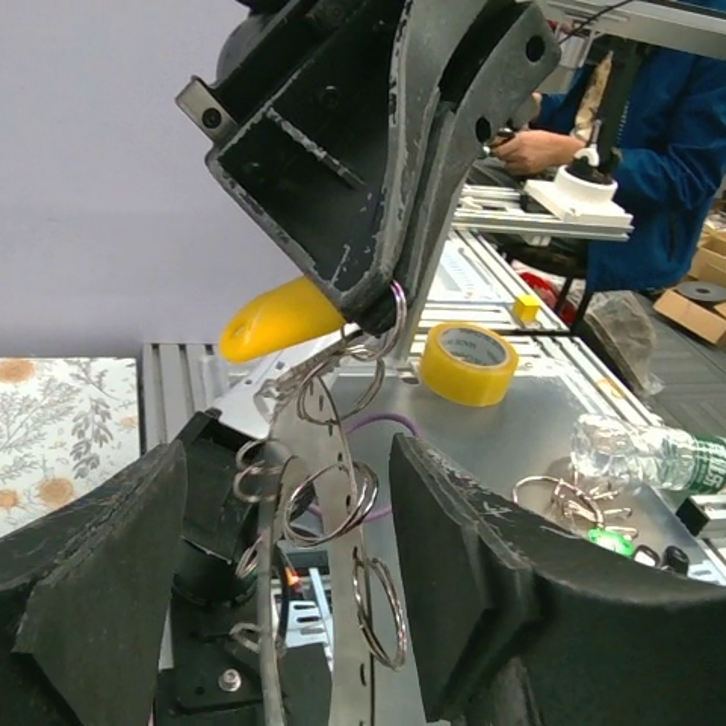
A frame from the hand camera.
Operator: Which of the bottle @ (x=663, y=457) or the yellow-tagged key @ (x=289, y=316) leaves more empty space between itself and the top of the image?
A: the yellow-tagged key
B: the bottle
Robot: B: the bottle
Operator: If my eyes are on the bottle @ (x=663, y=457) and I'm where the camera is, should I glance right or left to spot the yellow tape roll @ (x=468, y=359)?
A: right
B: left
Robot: B: left
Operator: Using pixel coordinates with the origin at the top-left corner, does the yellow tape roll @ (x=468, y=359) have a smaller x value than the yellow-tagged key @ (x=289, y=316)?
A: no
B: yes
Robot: A: no
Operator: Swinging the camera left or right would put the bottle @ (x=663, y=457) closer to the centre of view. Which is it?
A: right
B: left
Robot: A: right
